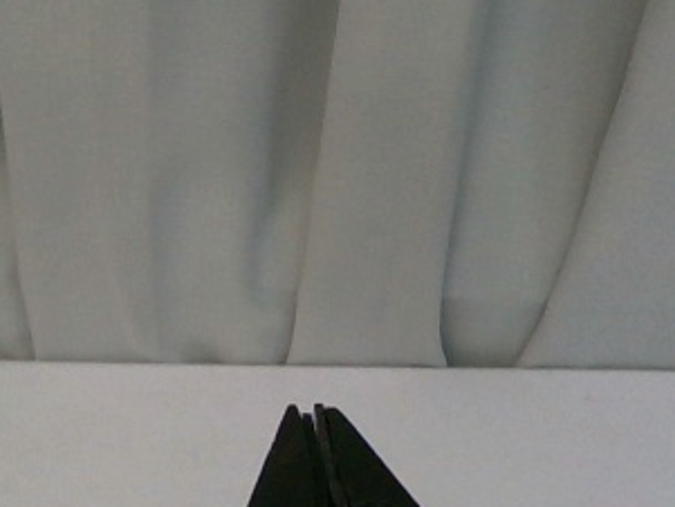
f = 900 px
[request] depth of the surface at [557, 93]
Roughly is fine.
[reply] about 41 cm
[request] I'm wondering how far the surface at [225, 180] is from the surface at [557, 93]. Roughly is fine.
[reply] about 15 cm
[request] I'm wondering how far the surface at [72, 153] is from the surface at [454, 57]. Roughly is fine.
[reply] about 17 cm
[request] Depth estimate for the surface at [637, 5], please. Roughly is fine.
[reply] about 39 cm
